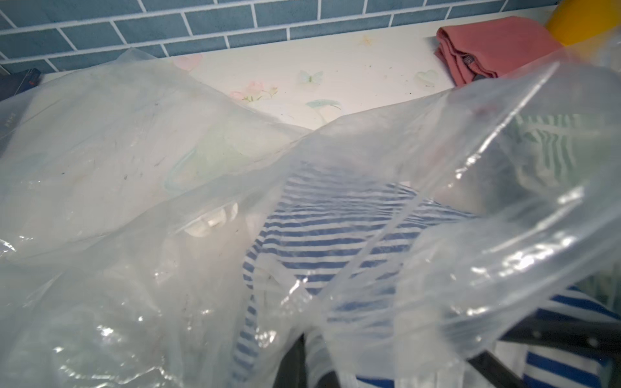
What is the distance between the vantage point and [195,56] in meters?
0.396

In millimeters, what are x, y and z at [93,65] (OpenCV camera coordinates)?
(-389, -234, 399)

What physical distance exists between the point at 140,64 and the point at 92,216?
0.284m

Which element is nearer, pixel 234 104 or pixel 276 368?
pixel 276 368

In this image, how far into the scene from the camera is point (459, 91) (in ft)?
0.991

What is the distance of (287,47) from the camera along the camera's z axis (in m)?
0.400

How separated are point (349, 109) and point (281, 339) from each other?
11.50 inches

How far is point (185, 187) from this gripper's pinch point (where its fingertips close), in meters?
0.243

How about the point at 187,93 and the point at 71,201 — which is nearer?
the point at 71,201

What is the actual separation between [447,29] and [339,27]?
19.7 cm

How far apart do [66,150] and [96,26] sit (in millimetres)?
217

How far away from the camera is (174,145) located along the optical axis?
30.5 centimetres

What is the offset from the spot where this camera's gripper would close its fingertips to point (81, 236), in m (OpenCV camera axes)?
(-0.258, -0.012, 0.155)

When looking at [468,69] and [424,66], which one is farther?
[424,66]

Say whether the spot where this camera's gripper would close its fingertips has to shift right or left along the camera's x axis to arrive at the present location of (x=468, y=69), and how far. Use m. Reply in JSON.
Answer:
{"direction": "right", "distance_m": 0.243}

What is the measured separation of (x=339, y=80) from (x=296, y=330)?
35.9 centimetres

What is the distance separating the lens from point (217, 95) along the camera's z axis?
1.138 ft

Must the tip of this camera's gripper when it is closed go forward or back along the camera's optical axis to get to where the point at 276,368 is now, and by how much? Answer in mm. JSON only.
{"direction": "forward", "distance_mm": 52}

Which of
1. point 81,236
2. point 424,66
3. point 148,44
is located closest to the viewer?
point 81,236

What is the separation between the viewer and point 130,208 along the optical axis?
0.865 ft

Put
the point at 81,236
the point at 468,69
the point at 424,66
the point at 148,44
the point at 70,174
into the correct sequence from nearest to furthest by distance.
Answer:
1. the point at 81,236
2. the point at 70,174
3. the point at 468,69
4. the point at 424,66
5. the point at 148,44

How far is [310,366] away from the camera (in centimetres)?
7.0

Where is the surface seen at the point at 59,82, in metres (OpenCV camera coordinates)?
(-0.421, -0.191, 0.372)

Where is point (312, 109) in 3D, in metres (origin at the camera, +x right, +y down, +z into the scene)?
(0.011, -0.128, 0.328)

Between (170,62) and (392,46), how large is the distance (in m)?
0.400

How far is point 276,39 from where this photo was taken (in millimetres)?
436

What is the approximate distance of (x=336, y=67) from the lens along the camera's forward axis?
37.0cm
